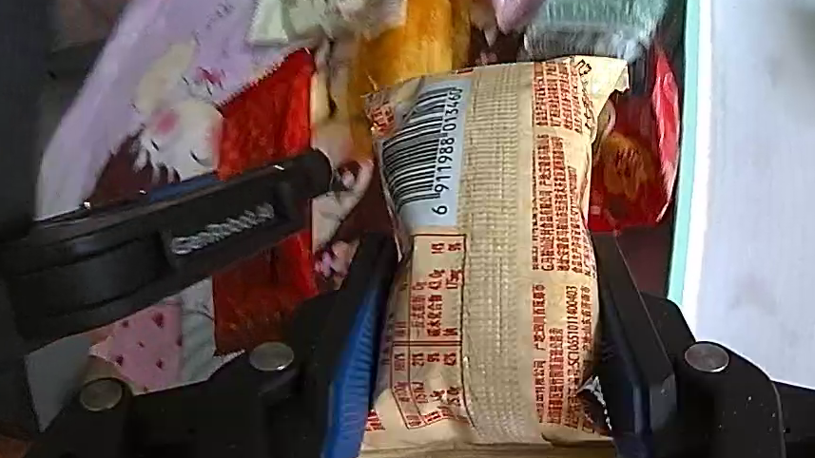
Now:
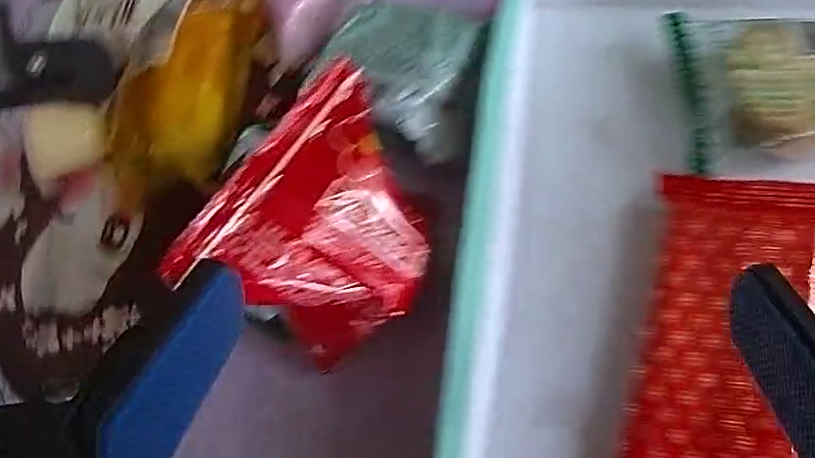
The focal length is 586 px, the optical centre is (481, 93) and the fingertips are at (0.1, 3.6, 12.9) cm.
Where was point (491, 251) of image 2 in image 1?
[698, 165]
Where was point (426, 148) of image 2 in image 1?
[637, 83]
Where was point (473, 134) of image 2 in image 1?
[683, 70]
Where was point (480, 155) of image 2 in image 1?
[688, 88]
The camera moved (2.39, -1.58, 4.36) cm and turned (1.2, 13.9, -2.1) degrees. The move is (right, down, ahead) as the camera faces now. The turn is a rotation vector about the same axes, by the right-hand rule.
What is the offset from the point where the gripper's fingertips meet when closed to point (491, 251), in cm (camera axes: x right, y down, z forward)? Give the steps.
Same point in image 1: (698, 165)
Lens distortion: small
With the camera's turn undone = (698, 165) rotated by (-1.2, -13.9, 2.1) degrees = (545, 178)
Disparity in y = 178 - 251 = -73 px
Pixels from centre = 178 - 93 = 85 px
Depth = (focal length * move down - pixels from centre * move ahead) / disparity = (586 * (-1.58) - 85 * 4.36) / (-73) = (-925.88 - 370.6) / (-73) = -1296.48 / (-73) = 17.8 cm
Right of the camera = (x - centre x) * depth / focal length = (491 - 481) * 17.8 / 586 = 0.3 cm
Down from the camera = (y - centre y) * depth / focal length = (251 - 93) * 17.8 / 586 = 4.8 cm
Offset = (right, down, depth) - fingertips = (0.3, 4.8, 17.8) - (0.1, 3.6, 12.9) = (0.2, 1.2, 4.9) cm
Between the fingers? no
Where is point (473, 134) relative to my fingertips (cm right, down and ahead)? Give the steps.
Same point in image 1: (683, 70)
Lens distortion: too large to triangulate
Depth ≈ 19.8 cm
Right of the camera = (x - centre x) * depth / focal length = (473 - 481) * 19.8 / 586 = -0.3 cm
Down from the camera = (y - centre y) * depth / focal length = (134 - 93) * 19.8 / 586 = 1.4 cm
Offset = (right, down, depth) - fingertips = (-0.3, 1.4, 19.8) - (0.1, 3.6, 12.9) = (-0.4, -2.2, 6.9) cm
Between the fingers? no
